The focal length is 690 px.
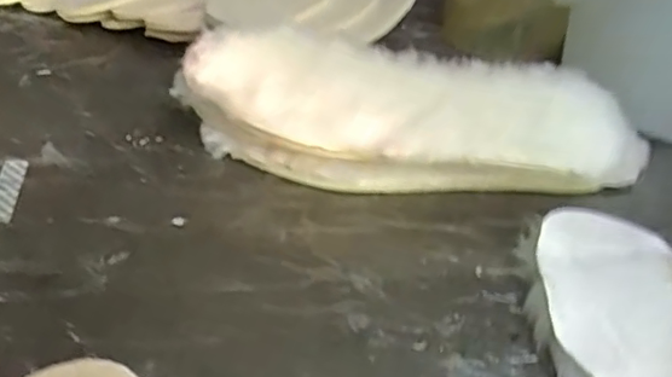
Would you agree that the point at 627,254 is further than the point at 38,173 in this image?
No

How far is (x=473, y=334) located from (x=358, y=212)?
10.2cm

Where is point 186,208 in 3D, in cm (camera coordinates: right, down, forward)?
(-8.7, 1.2, 39.7)

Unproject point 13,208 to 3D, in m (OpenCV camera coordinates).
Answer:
(-0.183, 0.011, 0.388)

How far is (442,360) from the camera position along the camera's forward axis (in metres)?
0.324

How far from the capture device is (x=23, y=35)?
55.4 cm

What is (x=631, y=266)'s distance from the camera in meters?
0.355

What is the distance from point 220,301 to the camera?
0.344 metres

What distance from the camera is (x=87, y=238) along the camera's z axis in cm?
37.4

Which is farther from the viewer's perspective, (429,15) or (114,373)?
(429,15)

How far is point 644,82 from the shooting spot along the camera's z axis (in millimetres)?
518

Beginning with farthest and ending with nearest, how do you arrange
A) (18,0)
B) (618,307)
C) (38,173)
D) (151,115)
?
1. (18,0)
2. (151,115)
3. (38,173)
4. (618,307)

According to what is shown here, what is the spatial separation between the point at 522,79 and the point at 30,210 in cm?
29.6

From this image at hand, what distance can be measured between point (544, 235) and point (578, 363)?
8.0 cm

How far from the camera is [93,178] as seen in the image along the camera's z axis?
412mm

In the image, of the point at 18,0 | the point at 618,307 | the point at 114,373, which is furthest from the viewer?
the point at 18,0

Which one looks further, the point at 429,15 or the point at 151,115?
the point at 429,15

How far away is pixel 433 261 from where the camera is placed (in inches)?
14.80

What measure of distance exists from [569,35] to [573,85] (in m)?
0.135

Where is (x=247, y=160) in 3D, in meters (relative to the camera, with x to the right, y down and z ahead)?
(-0.055, -0.018, 0.425)

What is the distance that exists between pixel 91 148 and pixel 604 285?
0.312 m

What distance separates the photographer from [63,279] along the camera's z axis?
351mm

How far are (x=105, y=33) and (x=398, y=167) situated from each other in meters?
0.297
